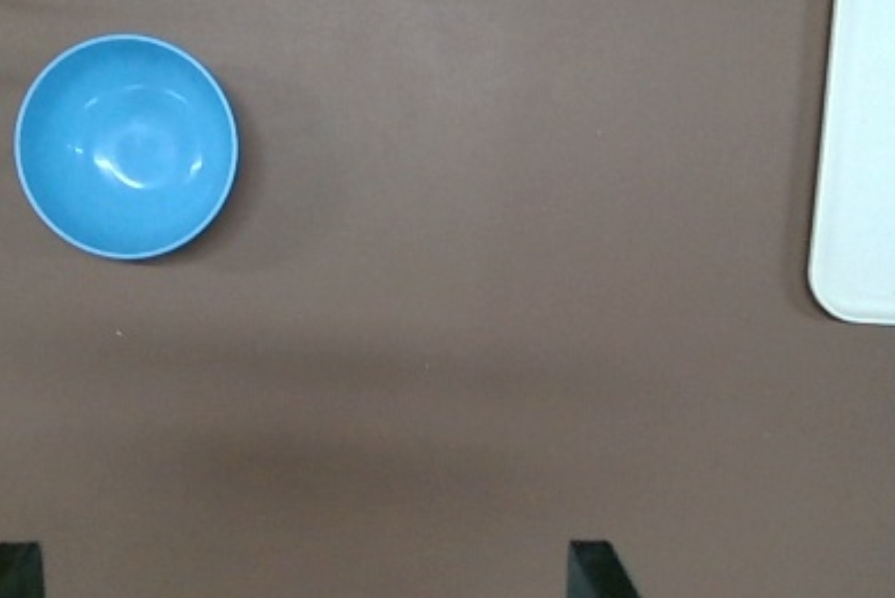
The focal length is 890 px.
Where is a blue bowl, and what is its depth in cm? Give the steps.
Pixel: (124, 124)
Edge pixels: (14, 146), (236, 146)
Span in pixels = 236 − 14 = 222 px
Physical span ≈ 13.5 cm
Depth = focal length × physical span / span in pixels = 890 × 13.5 / 222 = 54.1 cm
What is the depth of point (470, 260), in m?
0.59
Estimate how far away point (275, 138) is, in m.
0.58
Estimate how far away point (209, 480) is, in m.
0.60
